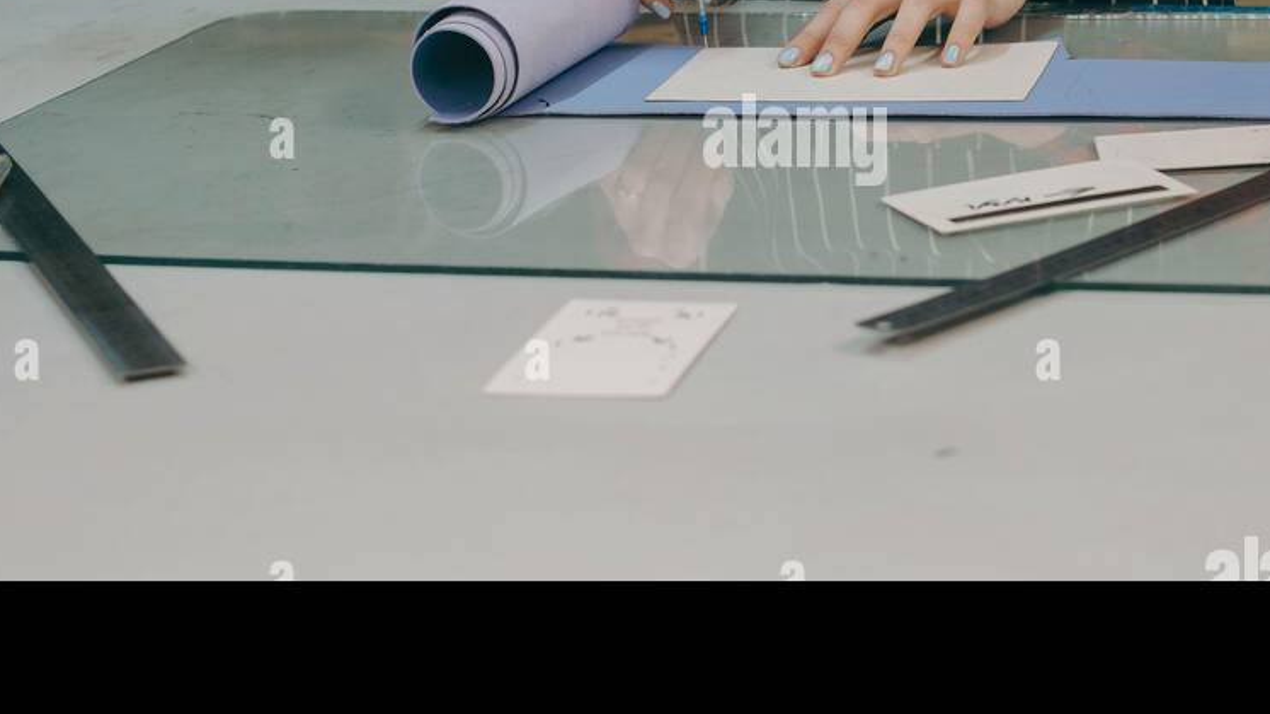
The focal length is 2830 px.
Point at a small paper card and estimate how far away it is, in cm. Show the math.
Position in the image: (858, 77)
Endpoints: (649, 96), (1047, 63)
Size in the image = sqrt((1047 - 649)^2 + (96 - 63)^2) = 399 px
True size: about 22.3 cm
Distance = focal length * true size / size in the image = 2830 * 22.3 / 399 = 158.2 cm
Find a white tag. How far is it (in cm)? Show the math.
Position in the image: (1035, 195)
Endpoints: (886, 203), (1192, 188)
Size in the image = sqrt((1192 - 886)^2 + (203 - 188)^2) = 306 px
True size: about 14.5 cm
Distance = focal length * true size / size in the image = 2830 * 14.5 / 306 = 134.1 cm
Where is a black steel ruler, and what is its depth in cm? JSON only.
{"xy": [1088, 254], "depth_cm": 126.5}
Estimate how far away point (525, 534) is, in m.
1.067
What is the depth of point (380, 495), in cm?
109.4
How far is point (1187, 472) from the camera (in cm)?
108.6
